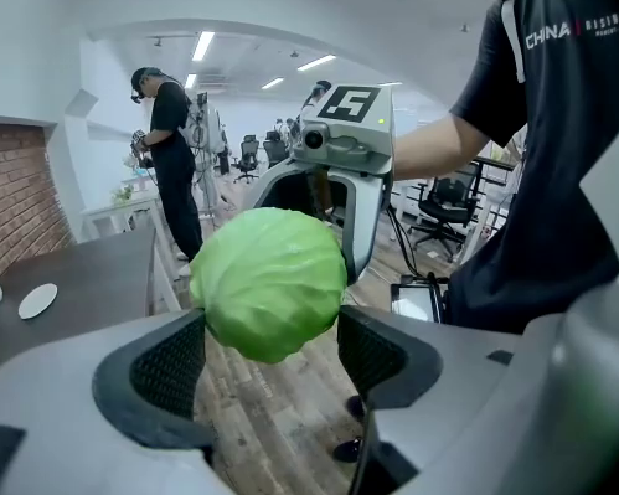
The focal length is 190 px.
How much more remote from the camera is the surface at (223, 211) than the surface at (114, 252) in millimeters? 2315 mm behind.
Judging by depth only, is the surface at (336, 61) nearer to the viewer than the surface at (391, 163)? (yes/no) no
distance camera the surface at (242, 86)
[millimeters] Roughly 4052 mm.
I want the one farther from the camera, the surface at (240, 267) or the surface at (367, 92). That's the surface at (367, 92).
Any idea how far the surface at (223, 211) is from the surface at (336, 61) in millimeters? I get 4464 mm.
How far is it from the surface at (391, 163) over to the surface at (367, 92) in millimeters? 78 mm
